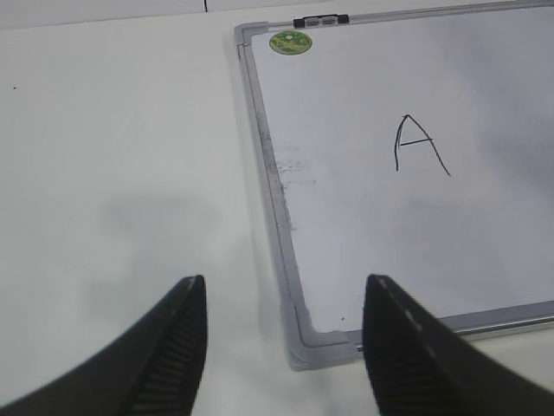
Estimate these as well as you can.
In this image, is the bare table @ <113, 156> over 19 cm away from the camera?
Yes.
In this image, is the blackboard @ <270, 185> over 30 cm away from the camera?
Yes.
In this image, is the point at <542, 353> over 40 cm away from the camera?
No.
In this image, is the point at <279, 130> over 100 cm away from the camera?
No.
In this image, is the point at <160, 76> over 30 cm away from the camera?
Yes.
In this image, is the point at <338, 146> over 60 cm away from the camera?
No.
